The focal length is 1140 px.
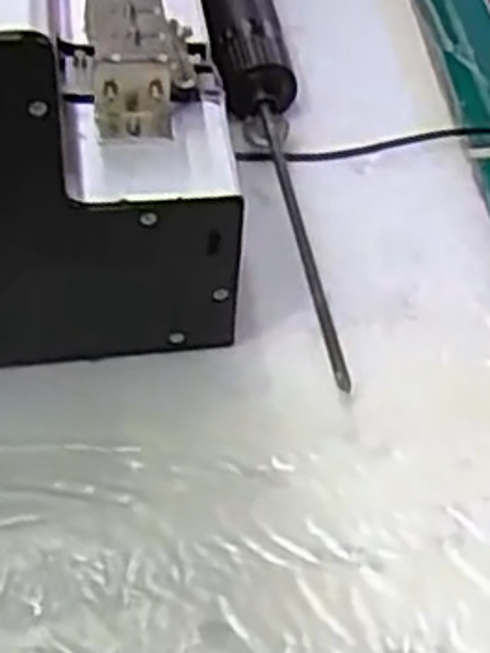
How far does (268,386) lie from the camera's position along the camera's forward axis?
0.40 m

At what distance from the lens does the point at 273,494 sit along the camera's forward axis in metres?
0.38

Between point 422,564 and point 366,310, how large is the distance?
105 millimetres

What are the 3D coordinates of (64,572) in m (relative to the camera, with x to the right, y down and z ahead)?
(-0.054, 0.074, 0.356)

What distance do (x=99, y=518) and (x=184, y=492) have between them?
28 mm

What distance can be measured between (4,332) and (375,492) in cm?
13.6

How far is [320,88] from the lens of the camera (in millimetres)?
513

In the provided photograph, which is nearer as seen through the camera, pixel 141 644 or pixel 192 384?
pixel 141 644

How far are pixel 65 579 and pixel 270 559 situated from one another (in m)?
0.06

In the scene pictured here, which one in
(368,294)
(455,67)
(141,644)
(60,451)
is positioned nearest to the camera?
(141,644)

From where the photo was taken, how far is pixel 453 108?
51.0 cm

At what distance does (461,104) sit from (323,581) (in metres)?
0.25

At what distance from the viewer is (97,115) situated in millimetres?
379

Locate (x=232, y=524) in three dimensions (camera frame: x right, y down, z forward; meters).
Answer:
(-0.003, 0.062, 0.369)

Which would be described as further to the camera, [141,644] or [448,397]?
[448,397]

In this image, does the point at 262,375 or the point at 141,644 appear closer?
the point at 141,644

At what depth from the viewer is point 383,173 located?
475 millimetres

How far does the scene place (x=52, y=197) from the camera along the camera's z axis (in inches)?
13.80

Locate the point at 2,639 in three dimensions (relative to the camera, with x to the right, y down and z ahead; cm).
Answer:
(-6.9, 8.9, 34.2)

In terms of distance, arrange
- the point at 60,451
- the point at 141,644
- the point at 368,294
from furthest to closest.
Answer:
the point at 368,294 → the point at 60,451 → the point at 141,644

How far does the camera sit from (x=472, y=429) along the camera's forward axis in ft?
1.29

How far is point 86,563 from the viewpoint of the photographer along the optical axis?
1.175 ft

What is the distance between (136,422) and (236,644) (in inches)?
3.36
